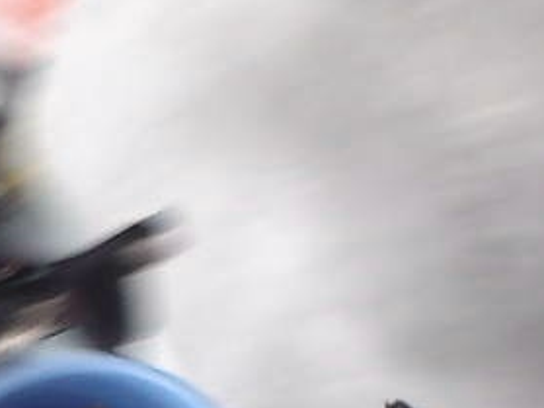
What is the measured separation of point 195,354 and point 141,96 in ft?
0.77

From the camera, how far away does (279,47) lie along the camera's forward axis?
1.740ft

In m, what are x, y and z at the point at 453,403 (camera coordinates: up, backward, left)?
(-0.081, -0.361, -0.074)

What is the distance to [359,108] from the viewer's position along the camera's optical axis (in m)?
0.45

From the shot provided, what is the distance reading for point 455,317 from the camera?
370mm

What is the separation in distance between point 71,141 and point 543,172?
52.9cm

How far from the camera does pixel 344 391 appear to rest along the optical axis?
416 mm

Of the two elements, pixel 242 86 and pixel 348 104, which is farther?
pixel 242 86

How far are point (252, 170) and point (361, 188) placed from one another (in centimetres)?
10.4

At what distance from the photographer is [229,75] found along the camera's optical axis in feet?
1.88

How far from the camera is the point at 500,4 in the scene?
38.6 centimetres

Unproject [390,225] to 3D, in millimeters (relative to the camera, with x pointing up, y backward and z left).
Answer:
(-10, -415, -56)

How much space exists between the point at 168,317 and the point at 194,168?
0.327 feet

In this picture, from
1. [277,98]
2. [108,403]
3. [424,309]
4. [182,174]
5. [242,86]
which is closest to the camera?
[108,403]

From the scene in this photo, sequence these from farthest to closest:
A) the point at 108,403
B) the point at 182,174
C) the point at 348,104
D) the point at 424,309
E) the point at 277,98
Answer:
the point at 182,174
the point at 277,98
the point at 348,104
the point at 424,309
the point at 108,403

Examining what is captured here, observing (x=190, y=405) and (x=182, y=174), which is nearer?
(x=190, y=405)

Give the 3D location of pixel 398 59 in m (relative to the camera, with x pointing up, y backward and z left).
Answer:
(0.070, -0.435, -0.062)

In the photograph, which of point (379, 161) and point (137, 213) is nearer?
point (379, 161)

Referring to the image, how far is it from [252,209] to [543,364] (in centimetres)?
22.4

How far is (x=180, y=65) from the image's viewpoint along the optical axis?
635 millimetres

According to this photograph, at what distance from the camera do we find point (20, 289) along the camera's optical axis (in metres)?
0.27

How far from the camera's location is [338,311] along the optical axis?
433 millimetres

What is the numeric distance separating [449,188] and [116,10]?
1.511 feet
